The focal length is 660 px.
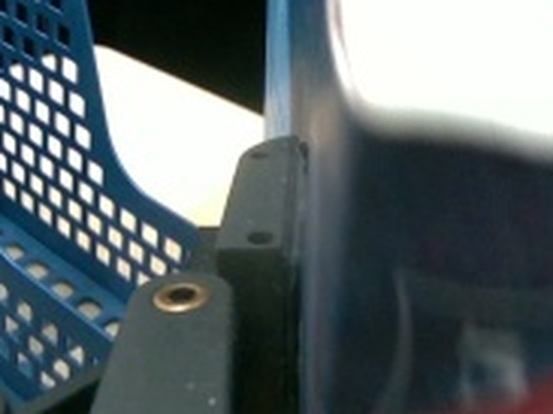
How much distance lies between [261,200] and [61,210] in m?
0.347

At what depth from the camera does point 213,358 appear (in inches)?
2.67

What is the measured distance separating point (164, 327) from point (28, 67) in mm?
350

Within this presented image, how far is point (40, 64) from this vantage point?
1.230 ft

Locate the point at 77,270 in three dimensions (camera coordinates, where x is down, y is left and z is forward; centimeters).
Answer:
(3.9, 12.5, 42.5)

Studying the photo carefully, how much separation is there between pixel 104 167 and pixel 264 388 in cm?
30.8

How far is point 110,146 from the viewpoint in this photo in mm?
368

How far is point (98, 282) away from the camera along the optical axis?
41.8 cm

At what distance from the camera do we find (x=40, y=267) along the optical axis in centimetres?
42.7

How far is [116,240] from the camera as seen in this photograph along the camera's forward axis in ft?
1.390

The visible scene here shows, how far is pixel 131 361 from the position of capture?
2.69 inches

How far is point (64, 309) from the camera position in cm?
29.3

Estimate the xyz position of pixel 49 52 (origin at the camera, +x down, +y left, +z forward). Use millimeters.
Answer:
(-89, 129, 376)

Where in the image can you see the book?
(485,164)
